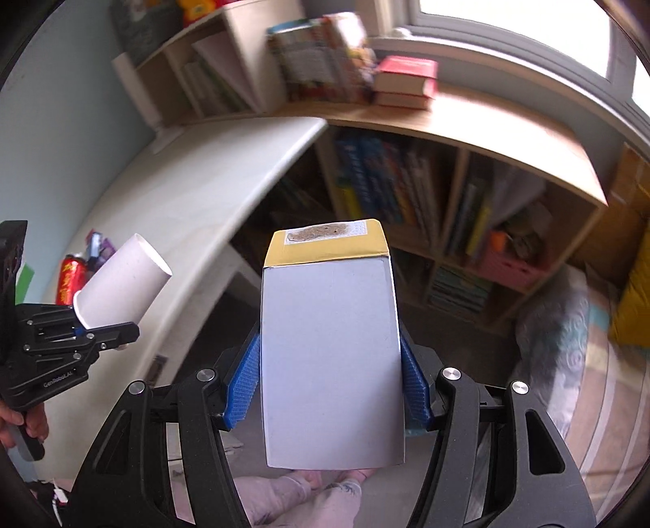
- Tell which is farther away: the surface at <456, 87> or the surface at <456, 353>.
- The surface at <456, 353>.
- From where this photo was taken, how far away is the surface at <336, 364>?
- About 8.9 centimetres.
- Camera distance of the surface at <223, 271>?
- About 44.6 centimetres.
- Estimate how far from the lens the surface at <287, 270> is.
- About 10.6 centimetres.
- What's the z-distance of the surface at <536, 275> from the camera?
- About 42.9 centimetres.
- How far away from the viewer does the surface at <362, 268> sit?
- About 10.2 centimetres.
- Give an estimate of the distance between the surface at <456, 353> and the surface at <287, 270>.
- About 92.0 centimetres.
